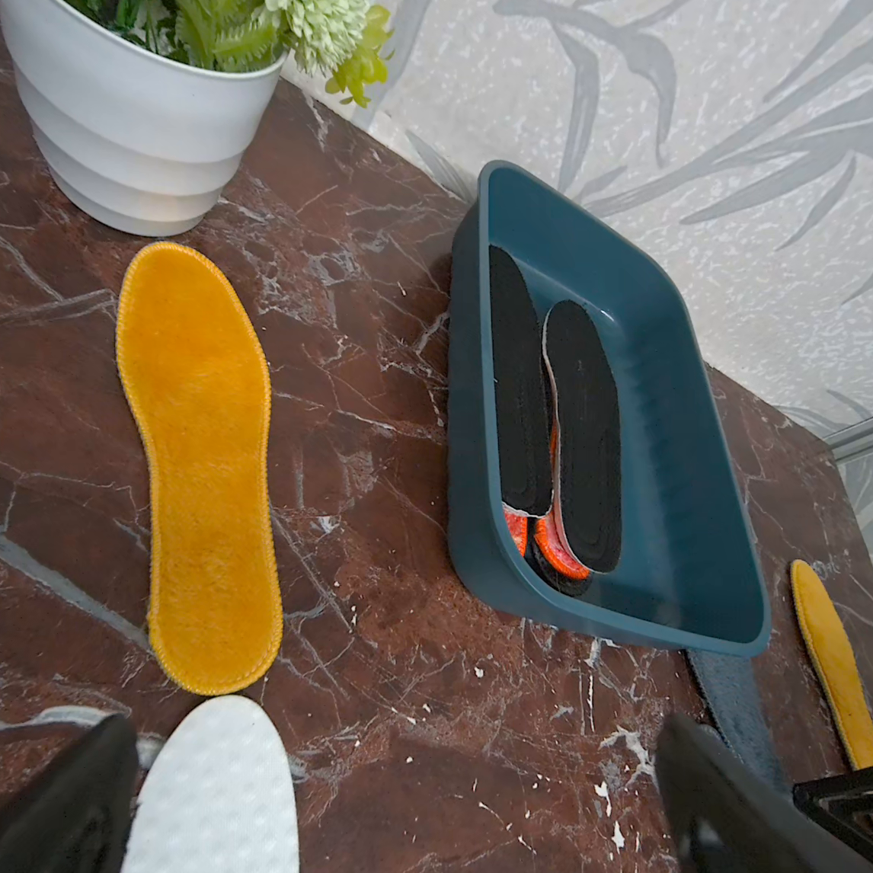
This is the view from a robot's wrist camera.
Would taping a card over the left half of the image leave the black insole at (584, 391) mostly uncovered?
Yes
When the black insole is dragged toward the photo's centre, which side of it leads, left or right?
Left
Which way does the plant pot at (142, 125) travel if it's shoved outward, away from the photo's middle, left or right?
Left
